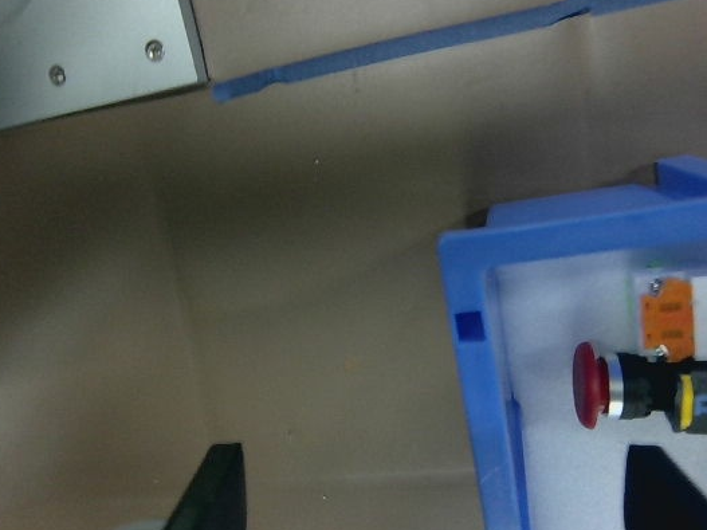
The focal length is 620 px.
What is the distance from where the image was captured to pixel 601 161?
300mm

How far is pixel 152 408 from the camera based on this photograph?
0.389 meters

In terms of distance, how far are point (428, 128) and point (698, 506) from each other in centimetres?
23.5

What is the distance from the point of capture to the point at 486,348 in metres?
0.190

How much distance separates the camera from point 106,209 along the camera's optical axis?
1.201ft

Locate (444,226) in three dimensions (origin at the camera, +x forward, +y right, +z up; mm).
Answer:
(324, 48, 20)

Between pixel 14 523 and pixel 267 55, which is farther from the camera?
pixel 14 523

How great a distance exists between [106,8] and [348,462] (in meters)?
0.285

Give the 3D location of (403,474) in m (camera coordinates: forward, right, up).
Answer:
(0.360, 0.029, -0.121)

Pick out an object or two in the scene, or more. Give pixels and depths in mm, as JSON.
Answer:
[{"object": "red mushroom button", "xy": [601, 387], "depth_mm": 262}, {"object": "orange-and-white switch block", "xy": [674, 317], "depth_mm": 250}]

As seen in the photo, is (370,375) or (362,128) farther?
(370,375)

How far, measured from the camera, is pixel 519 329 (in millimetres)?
314

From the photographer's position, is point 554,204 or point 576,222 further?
point 554,204

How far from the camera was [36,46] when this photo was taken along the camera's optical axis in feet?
1.132

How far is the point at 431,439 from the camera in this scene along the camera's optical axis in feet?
1.152

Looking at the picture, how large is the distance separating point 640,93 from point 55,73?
0.307 m

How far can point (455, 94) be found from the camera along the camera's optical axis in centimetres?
30.9

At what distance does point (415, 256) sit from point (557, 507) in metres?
0.154
